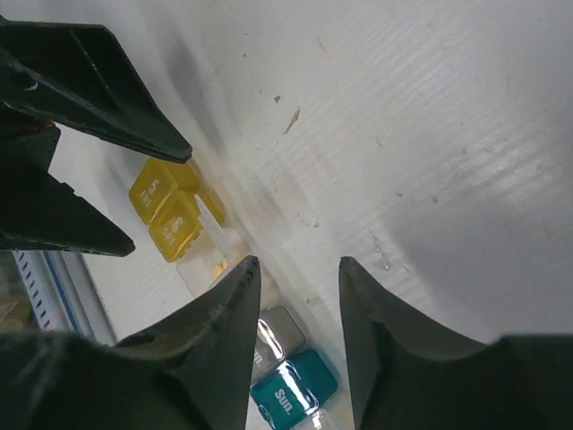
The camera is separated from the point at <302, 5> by 21cm.
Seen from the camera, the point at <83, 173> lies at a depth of 34cm.
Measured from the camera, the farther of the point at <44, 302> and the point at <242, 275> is the point at <44, 302>.
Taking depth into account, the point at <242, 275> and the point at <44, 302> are 36cm apart.
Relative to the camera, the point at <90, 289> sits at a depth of 36cm.
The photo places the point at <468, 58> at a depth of 16cm.
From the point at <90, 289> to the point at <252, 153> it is 22cm.
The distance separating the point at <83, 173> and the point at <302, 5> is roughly 23cm.
